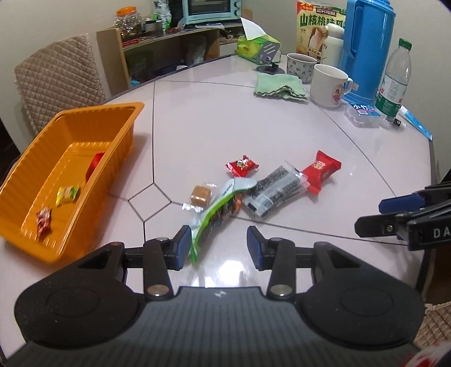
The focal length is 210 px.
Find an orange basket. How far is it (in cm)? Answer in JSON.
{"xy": [57, 159], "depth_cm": 31.7}
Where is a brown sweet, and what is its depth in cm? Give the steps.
Pixel: (201, 194)
Edges: (198, 206), (203, 186)
Span in pixels = √((203 − 198)² + (206 − 186)²) = 21 px
Physical span ≈ 2.5 cm
Distance = focal length × physical span ÷ span in pixels = 210 × 2.5 ÷ 21 = 25.0 cm
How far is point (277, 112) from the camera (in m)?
0.410
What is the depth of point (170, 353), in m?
0.035
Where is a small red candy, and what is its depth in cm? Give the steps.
Pixel: (240, 167)
Edges: (231, 173), (250, 159)
Span in pixels = √((250 − 231)² + (173 − 159)²) = 24 px
Physical span ≈ 3.3 cm
Distance = focal length × physical span ÷ span in pixels = 210 × 3.3 ÷ 24 = 28.9 cm
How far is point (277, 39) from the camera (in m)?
1.089
